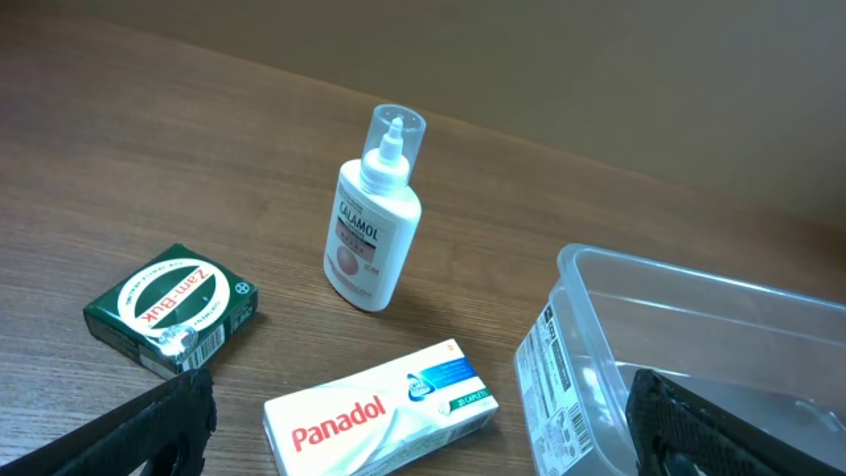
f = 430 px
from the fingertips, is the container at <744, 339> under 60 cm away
Yes.
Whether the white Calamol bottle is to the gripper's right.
No.
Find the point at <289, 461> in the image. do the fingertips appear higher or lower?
Higher.
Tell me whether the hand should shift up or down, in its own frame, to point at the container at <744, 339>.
Down.
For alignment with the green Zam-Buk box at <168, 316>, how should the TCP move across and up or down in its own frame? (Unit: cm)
Left: 13.9 cm / down: 6.7 cm.
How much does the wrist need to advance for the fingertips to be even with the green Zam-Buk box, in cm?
~11.7 cm.
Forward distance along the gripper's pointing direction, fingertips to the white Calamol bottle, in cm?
~16.0 cm.
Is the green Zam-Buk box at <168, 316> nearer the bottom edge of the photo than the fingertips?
No.
